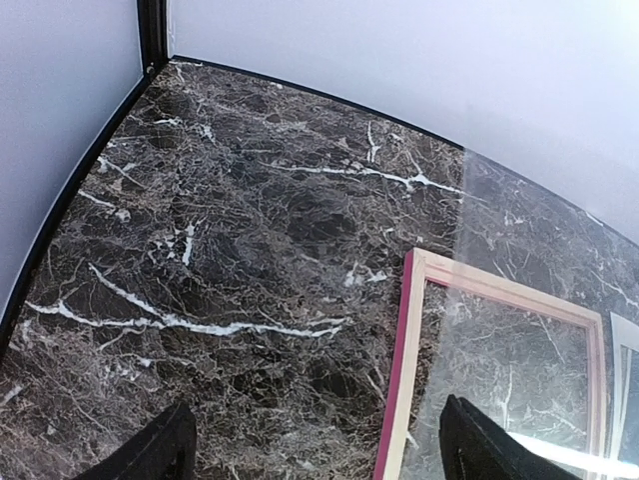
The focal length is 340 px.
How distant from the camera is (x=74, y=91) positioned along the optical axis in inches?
11.03

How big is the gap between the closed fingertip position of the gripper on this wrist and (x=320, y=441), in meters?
0.182

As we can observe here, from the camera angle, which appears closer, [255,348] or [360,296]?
[255,348]

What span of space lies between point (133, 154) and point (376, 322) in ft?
0.960

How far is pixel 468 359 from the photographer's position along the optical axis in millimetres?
304

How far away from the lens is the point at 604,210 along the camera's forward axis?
0.491 meters

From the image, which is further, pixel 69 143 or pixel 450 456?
pixel 69 143

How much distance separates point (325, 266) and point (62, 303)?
239 mm

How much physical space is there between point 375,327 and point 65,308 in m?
0.274

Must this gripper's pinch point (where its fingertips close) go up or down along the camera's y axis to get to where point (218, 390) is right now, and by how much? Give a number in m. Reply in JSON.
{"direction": "down", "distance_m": 0.061}

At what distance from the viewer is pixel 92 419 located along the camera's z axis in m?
0.204

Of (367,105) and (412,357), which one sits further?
(367,105)

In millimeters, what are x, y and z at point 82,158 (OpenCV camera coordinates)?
(-264, -96, 328)

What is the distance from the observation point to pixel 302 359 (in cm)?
26.9

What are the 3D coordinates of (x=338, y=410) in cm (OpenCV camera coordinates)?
(2.3, 13.7, 25.6)

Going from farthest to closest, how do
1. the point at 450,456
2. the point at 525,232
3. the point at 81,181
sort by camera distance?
1. the point at 525,232
2. the point at 81,181
3. the point at 450,456

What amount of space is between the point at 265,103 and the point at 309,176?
0.117 meters

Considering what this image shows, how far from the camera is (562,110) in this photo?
36.4 cm

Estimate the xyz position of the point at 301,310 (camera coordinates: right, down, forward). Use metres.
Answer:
(-0.008, 0.059, 0.288)

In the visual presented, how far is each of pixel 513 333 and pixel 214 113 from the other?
0.422 metres

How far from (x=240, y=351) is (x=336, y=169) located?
0.214m

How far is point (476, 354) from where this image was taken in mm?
308

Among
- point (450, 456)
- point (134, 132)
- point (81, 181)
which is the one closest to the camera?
point (450, 456)

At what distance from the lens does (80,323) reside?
0.766 ft

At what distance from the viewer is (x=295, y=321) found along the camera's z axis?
28.2cm

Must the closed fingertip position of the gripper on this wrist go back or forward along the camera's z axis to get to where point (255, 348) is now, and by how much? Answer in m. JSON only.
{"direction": "forward", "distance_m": 0.172}

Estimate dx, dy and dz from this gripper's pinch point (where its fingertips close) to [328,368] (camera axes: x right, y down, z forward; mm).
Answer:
(12, 51, 178)
